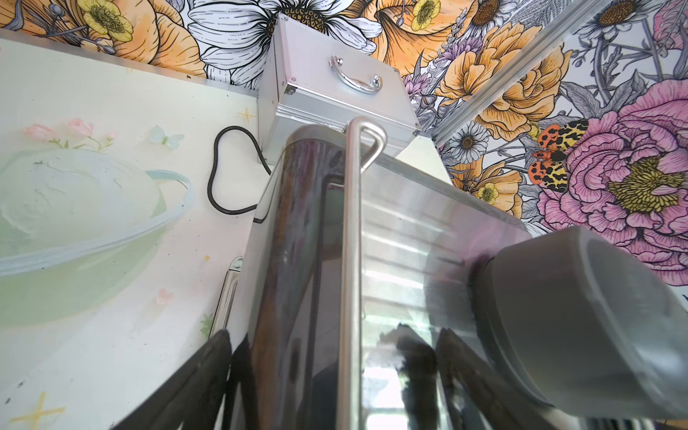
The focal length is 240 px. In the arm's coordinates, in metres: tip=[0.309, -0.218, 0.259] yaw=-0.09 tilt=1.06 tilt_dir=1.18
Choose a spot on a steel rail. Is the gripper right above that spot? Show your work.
Steel rail: pixel (351, 260)
Going straight down, the gripper lands at: (240, 352)
Error right in the picture: about -0.009 m, ignoring height (the point only appears right of the landing spot because of the viewpoint)
Error up in the picture: about 0.022 m
Picture right, in the arm's axes = (cos(yaw), sin(yaw)) = (cos(-0.09), sin(-0.09)) = (0.996, -0.090)
Picture up, in the arm's axes = (-sin(yaw), cos(yaw)) = (0.090, 0.996)
Move = error right * picture right + error up * picture up = -0.009 * (0.996, -0.090) + 0.022 * (0.090, 0.996) = (-0.007, 0.023) m
Goal = tip + move = (0.309, -0.218) + (-0.007, 0.023) = (0.302, -0.195) m
Length of the move = sqrt((-0.007)^2 + 0.023^2) = 0.024 m
Lined up (within 0.02 m)? 0.024 >= 0.02, so no
